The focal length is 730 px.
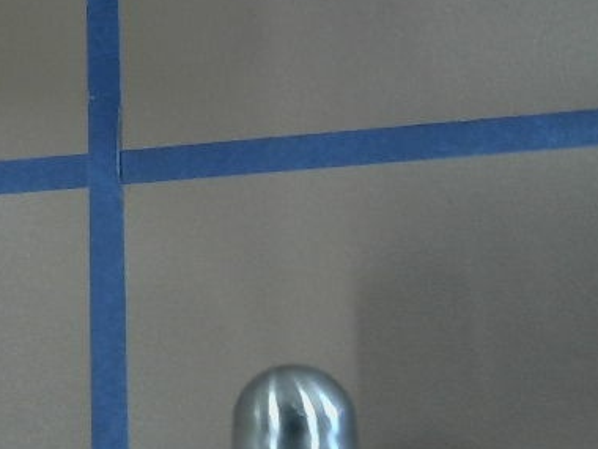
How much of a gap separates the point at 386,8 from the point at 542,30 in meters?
0.042

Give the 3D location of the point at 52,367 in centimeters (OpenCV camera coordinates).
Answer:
(-6.6, 3.9, 19.4)

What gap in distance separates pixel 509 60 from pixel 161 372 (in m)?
0.124

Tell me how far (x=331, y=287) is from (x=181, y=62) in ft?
0.250

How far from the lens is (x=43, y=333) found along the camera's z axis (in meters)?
0.195

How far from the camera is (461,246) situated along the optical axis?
19.3cm

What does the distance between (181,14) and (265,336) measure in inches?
3.71

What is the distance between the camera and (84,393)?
192 millimetres

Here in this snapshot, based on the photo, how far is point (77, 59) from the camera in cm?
20.7

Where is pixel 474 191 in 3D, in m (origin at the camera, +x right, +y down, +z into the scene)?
(0.046, -0.009, 0.195)

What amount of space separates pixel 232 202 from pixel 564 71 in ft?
0.310

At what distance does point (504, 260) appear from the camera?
0.192 m

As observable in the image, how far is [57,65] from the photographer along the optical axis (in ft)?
0.680

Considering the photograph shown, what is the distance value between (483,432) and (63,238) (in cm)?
12.1

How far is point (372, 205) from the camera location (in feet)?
0.642

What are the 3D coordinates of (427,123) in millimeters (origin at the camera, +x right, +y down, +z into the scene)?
(34, -27, 198)

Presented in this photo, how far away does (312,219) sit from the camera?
196mm

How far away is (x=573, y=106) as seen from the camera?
0.197 m
